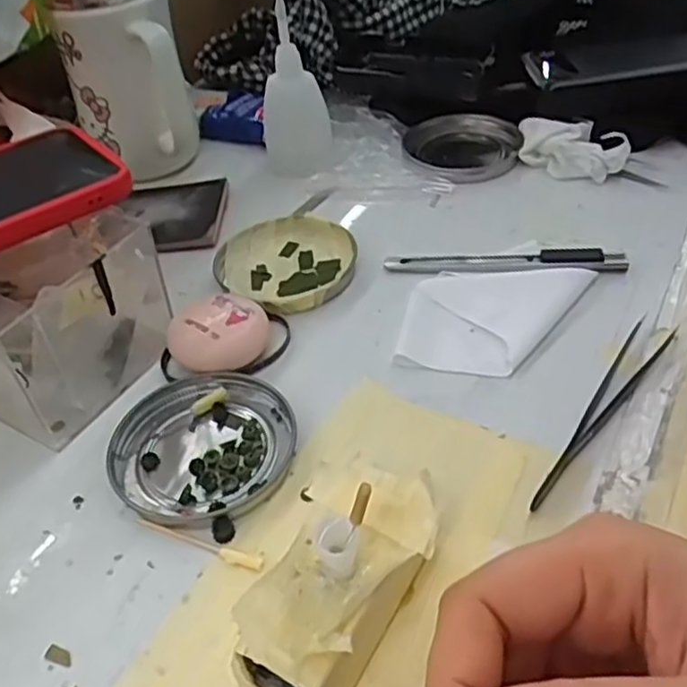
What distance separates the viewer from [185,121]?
0.46 m

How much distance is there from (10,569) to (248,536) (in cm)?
9.4

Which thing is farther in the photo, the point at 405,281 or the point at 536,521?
the point at 405,281

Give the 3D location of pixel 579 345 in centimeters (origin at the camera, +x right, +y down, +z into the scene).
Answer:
(11.1, 0.1, 34.1)

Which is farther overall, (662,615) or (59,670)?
(59,670)

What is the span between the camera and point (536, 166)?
462 mm

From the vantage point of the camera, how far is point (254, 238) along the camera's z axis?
428 mm

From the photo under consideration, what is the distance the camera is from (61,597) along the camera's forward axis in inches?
10.65

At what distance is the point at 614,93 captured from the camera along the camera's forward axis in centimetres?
45.4

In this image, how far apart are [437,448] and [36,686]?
0.17 m

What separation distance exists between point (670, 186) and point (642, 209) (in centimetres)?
3.2

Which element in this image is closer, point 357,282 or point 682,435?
point 682,435

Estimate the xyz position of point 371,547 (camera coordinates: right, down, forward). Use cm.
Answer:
(0.9, 6.7, 23.7)

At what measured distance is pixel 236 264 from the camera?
0.41 m

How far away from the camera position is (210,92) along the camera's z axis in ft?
1.83

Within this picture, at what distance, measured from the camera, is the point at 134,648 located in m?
0.25

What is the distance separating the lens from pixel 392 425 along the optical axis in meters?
0.32

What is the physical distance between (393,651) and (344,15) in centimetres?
46.3

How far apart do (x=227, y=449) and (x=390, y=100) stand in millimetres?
303

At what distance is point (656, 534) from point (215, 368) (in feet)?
0.70

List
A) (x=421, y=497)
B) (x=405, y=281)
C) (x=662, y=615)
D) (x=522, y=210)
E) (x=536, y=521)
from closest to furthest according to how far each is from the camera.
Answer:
(x=662, y=615) → (x=421, y=497) → (x=536, y=521) → (x=405, y=281) → (x=522, y=210)

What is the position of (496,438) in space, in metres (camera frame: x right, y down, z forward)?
(0.065, 0.040, 0.307)

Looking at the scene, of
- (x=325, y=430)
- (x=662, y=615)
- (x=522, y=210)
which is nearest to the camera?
(x=662, y=615)
